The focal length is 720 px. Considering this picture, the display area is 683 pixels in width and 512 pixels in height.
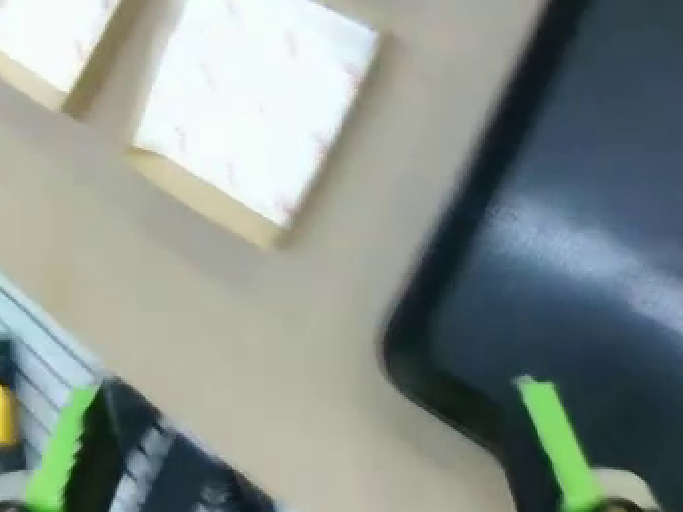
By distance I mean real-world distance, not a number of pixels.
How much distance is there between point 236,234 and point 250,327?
58 millimetres

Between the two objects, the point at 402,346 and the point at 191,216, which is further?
the point at 191,216

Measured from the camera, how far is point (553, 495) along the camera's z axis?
10.9 centimetres

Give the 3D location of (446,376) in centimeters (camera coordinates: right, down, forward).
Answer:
(5.7, 6.5, 38.1)

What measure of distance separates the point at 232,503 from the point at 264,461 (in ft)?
0.593

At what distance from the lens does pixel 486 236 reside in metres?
0.380

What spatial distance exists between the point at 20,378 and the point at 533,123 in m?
0.581

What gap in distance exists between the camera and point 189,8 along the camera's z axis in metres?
0.426

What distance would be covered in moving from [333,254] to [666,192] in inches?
7.47

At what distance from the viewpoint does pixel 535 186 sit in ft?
1.216

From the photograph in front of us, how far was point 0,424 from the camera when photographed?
0.668 m

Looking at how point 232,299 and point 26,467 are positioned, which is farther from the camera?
point 26,467

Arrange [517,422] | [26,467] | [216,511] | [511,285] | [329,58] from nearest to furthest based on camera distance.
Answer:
[517,422]
[511,285]
[329,58]
[216,511]
[26,467]

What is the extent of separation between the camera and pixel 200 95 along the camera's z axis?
17.69 inches

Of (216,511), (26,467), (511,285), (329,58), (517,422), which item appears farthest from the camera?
(26,467)

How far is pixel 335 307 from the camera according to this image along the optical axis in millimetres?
416

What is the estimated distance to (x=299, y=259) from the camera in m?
0.425

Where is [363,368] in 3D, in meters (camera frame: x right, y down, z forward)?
(0.013, 0.065, 0.409)

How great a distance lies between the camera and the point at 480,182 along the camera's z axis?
0.372m

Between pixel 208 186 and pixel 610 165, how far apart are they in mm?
243

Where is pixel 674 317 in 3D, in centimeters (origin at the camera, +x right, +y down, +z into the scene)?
(17.1, 3.4, 34.3)

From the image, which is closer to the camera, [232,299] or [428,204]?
[428,204]

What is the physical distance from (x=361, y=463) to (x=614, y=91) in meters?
0.251
